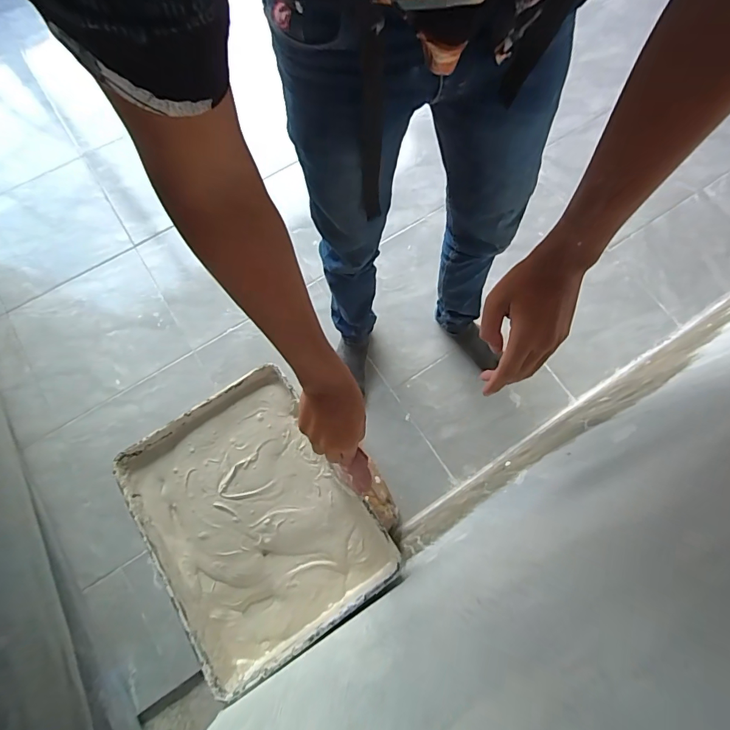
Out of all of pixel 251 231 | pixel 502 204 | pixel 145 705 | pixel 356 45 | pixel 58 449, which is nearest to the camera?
pixel 251 231

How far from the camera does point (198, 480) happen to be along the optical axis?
0.61m

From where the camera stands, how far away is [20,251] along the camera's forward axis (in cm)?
124.4

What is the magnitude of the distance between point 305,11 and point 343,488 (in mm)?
546

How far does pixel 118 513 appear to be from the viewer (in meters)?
1.04

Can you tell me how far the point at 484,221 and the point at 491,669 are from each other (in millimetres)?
630

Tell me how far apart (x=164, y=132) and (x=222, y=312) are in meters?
0.95

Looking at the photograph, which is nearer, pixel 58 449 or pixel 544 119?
pixel 544 119

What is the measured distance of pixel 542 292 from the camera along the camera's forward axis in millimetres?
386

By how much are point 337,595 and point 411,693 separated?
1.187 ft

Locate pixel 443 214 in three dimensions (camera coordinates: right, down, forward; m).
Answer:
(0.237, -0.457, 1.279)

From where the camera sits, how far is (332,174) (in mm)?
562

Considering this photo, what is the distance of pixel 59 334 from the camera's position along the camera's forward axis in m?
1.18

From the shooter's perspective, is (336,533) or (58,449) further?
(58,449)

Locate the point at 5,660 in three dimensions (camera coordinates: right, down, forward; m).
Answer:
(-0.489, 0.403, 0.574)

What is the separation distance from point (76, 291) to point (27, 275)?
149mm

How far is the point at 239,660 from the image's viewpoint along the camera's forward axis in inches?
22.48

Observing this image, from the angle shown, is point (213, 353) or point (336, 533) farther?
point (213, 353)

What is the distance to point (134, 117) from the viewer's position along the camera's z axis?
0.28m

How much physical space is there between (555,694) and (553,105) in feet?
2.08

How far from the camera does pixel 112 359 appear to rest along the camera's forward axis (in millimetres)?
1162

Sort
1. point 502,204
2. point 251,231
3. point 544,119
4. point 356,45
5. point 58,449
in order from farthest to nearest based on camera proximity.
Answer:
point 58,449 > point 502,204 > point 544,119 > point 356,45 > point 251,231

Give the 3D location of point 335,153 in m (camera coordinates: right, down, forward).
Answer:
(-0.037, -0.265, 0.529)
